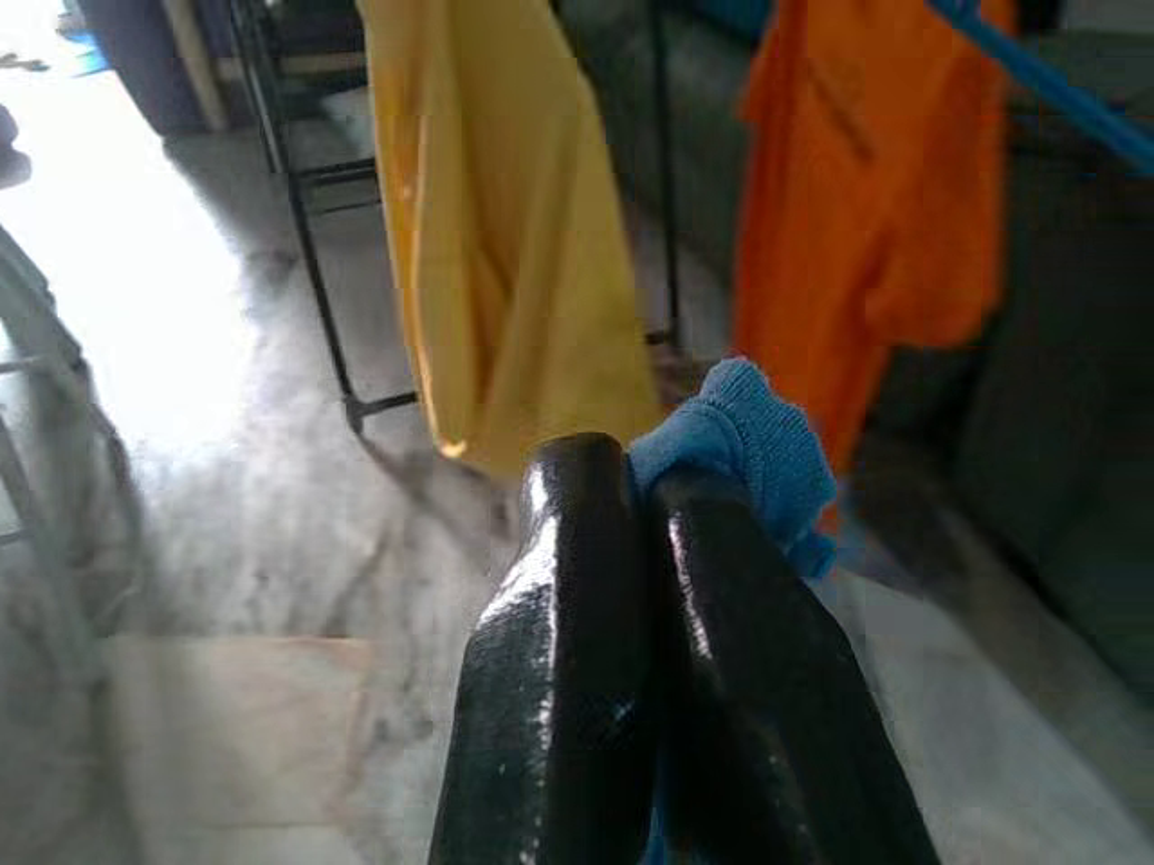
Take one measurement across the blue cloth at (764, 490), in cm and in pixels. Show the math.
Actual size ≈ 2.8 cm
Edge pixels: (678, 408), (832, 556)
Size in pixels = √((832 - 678)² + (556 - 408)²) = 214 px
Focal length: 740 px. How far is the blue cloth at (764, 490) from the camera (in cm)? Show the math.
Depth = focal length · actual size / size in pixels = 740 · 2.8 / 214 = 9.7 cm
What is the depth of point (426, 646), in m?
0.863
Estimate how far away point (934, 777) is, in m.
0.779
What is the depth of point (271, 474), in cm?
103.5
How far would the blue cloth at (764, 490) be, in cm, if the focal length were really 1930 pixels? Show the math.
Depth = focal length · actual size / size in pixels = 1930 · 2.8 / 214 = 25.3 cm
